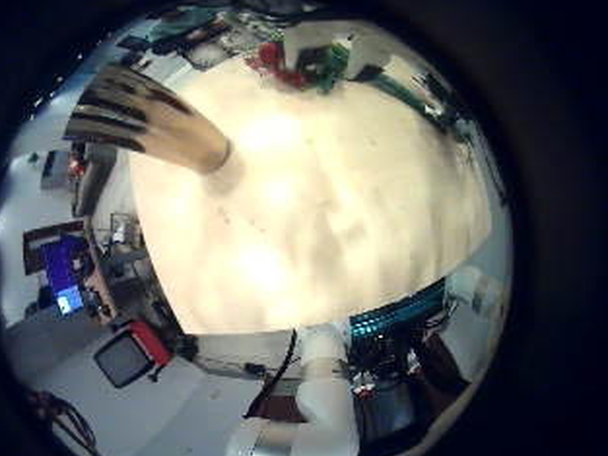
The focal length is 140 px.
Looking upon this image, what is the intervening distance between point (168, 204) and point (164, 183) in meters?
0.065

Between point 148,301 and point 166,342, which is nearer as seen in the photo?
point 166,342

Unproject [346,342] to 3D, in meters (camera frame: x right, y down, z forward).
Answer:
(0.139, 0.286, 0.324)

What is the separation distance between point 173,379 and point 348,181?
2285 millimetres

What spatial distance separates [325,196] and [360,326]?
34.3cm

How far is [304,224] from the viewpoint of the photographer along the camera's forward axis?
0.910 ft

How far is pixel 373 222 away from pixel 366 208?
1.12 inches

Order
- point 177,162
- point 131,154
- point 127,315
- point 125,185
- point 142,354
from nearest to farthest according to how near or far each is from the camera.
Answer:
point 177,162 → point 131,154 → point 142,354 → point 127,315 → point 125,185

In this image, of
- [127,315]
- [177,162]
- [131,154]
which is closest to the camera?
[177,162]

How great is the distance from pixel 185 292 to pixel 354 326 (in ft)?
1.569

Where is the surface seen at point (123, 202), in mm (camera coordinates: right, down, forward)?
(-2308, -521, 951)

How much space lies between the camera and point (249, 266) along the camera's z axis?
0.277 m

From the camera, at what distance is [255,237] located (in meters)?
0.276

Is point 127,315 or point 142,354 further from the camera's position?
point 127,315

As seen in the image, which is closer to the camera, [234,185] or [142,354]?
[234,185]

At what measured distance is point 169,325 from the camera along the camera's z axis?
0.903m

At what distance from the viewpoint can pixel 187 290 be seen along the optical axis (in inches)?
10.78

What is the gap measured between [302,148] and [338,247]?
0.641ft

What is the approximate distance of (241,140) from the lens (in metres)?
0.268

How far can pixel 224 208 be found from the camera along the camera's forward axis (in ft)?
0.891

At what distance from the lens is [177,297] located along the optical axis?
0.896 ft

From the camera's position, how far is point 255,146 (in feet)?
0.885

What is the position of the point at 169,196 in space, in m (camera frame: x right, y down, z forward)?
(-0.325, -0.099, 0.265)
